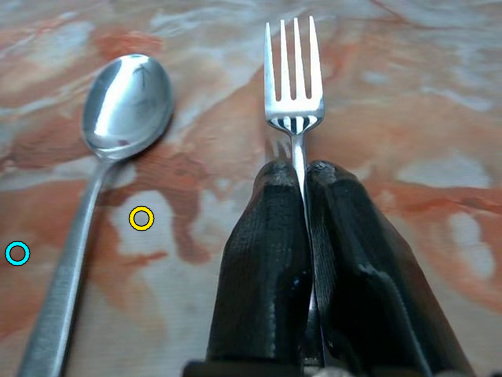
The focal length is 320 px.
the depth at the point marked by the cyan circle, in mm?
112 mm
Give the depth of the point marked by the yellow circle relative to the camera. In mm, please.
118 mm
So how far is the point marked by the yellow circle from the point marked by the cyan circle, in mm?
44 mm
